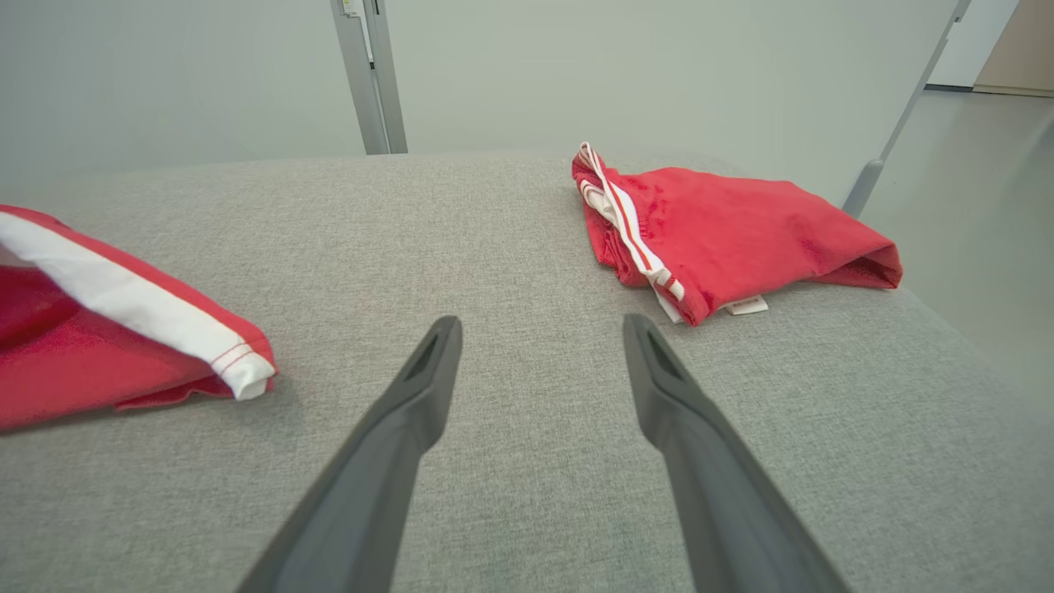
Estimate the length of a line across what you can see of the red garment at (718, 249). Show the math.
True size: about 22.2 cm
Edge pixels: (586, 224), (897, 283)
Apparent size = sqrt((897 - 586)^2 + (283 - 224)^2) = 317 px
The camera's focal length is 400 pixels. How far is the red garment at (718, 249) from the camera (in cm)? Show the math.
Distance = focal length * true size / apparent size = 400 * 22.2 / 317 = 28.0 cm
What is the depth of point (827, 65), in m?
0.687
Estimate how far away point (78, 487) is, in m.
0.156
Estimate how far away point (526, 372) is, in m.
0.203
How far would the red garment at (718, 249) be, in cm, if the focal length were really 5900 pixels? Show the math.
Distance = focal length * true size / apparent size = 5900 * 22.2 / 317 = 413.2 cm
